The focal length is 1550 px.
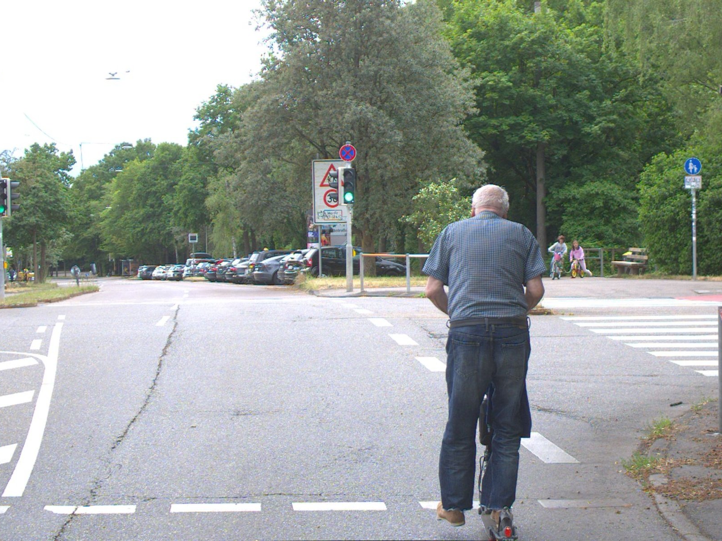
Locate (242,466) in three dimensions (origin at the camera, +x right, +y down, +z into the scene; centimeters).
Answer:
(-79, 130, 1038)

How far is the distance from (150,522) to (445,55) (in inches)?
1538

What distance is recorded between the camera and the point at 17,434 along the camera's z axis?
39.1ft

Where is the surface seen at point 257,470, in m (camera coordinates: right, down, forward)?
(-0.68, 1.30, 10.14)

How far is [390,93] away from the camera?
45.6 m

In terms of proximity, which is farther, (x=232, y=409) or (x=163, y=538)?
(x=232, y=409)

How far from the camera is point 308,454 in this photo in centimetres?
1089

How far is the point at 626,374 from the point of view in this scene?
54.6 feet

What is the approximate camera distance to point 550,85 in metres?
56.5

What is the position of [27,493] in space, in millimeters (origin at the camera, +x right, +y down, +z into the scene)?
(-1992, 1323, 9268)

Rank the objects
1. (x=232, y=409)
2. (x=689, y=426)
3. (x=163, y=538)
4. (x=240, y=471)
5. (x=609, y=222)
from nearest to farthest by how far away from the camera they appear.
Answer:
(x=163, y=538)
(x=240, y=471)
(x=689, y=426)
(x=232, y=409)
(x=609, y=222)

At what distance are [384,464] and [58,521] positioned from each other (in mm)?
2808

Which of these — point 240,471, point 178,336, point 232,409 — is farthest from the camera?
point 178,336

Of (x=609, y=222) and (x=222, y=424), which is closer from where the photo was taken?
(x=222, y=424)

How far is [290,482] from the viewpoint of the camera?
384 inches

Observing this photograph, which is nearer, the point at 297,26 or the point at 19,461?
the point at 19,461

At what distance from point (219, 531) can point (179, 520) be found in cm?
30

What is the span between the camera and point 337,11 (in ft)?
151

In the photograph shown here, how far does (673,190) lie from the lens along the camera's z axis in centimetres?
4156

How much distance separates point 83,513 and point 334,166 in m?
39.7

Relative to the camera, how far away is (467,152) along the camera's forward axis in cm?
4636

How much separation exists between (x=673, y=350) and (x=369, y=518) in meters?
11.3

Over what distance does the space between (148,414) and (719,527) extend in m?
6.27
